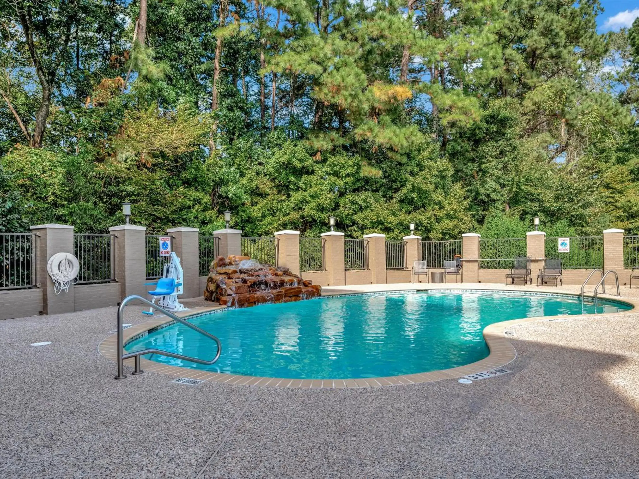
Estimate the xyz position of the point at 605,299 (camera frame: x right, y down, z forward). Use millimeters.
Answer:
(7489, 1568, 11459)

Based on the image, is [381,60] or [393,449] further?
[381,60]

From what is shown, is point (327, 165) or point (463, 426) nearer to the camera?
point (463, 426)

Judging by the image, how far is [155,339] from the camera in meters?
7.41

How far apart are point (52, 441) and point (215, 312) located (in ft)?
23.8

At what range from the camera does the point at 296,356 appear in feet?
21.9

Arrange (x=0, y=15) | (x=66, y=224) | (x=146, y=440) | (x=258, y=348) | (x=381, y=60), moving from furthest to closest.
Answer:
(x=381, y=60) > (x=0, y=15) > (x=66, y=224) > (x=258, y=348) > (x=146, y=440)

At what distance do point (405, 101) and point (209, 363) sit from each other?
21.9 meters

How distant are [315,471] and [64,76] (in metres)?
24.1

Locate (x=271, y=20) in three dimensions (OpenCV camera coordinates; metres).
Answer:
(-2.61, -12.04, 24.08)

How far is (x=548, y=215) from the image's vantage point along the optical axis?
80.2ft

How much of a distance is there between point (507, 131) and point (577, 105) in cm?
421

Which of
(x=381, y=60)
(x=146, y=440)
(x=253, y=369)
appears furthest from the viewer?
(x=381, y=60)

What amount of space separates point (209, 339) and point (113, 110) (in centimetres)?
1356

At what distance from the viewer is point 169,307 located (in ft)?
31.9

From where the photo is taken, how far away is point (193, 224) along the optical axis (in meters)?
18.4

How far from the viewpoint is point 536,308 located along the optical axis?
37.3 feet

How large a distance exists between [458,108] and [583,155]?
11088 mm

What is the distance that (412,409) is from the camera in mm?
3614

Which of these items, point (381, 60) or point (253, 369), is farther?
point (381, 60)

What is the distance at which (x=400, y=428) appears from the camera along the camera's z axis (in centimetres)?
321

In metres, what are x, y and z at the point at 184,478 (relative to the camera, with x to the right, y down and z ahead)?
(-0.78, 1.38, 2.53)

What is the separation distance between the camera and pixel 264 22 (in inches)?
841
